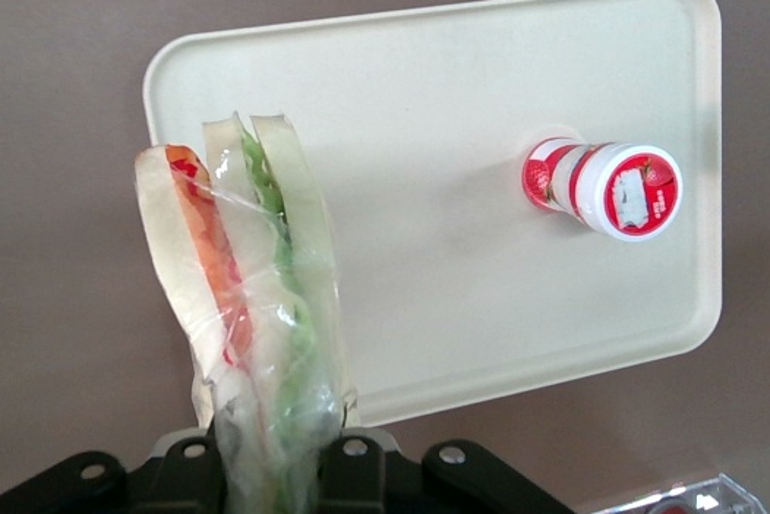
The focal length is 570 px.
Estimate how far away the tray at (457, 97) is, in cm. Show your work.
Physical size ≈ 26.9 cm
Edge pixels: (426, 9), (472, 403)
Size in pixels = √((472 − 426)² + (403 − 9)²) = 397 px
Depth = focal length × physical size / size in pixels = 570 × 26.9 / 397 = 38.6 cm
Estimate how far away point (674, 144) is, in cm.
39.7
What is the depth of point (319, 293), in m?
0.15
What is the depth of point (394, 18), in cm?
34.7
